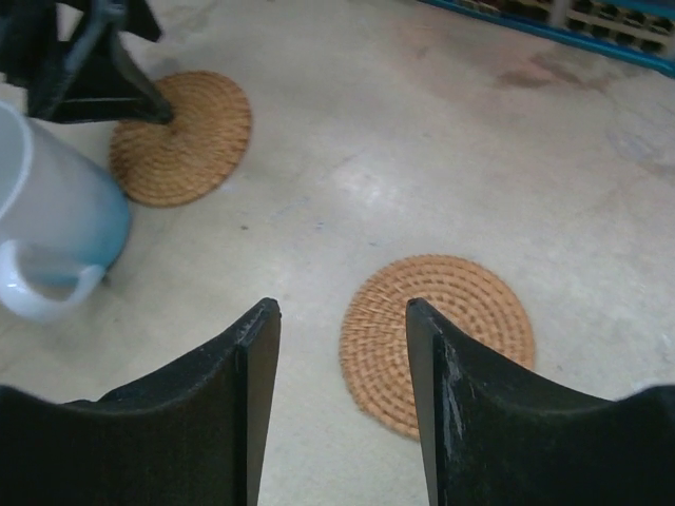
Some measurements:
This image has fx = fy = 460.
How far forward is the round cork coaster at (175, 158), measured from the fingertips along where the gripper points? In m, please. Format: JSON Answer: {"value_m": 0.166}
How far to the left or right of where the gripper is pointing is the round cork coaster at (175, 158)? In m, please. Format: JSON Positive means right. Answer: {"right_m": -0.115}
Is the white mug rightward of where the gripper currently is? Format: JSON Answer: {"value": false}
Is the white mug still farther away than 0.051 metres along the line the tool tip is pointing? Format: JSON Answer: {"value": true}
